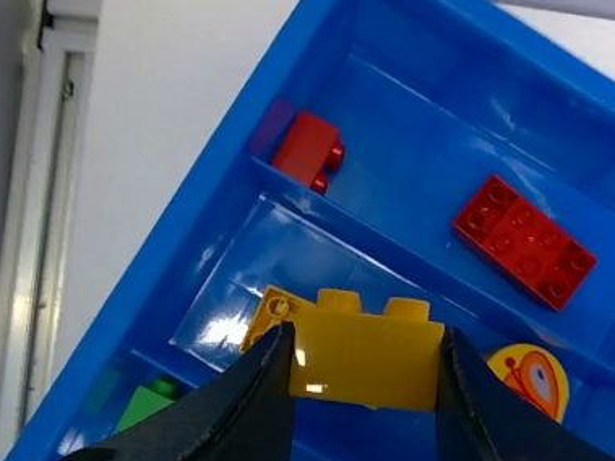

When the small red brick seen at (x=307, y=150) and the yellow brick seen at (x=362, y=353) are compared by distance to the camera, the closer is the yellow brick.
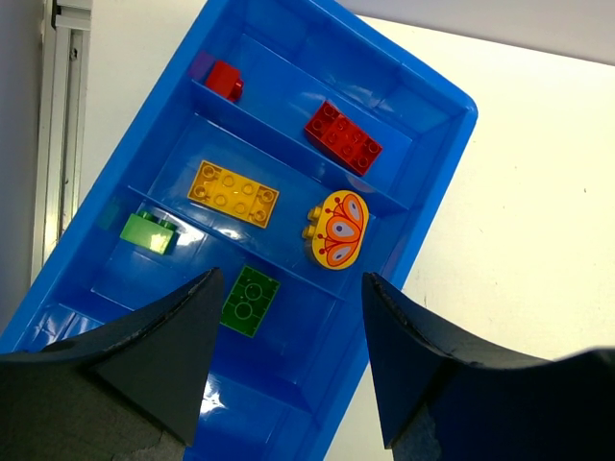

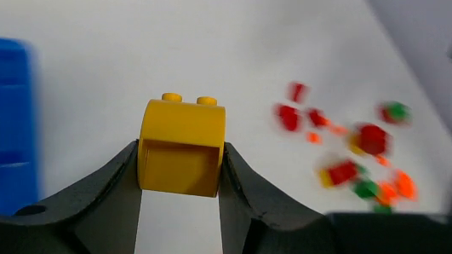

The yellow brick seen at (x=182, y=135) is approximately 3.2 cm in width.
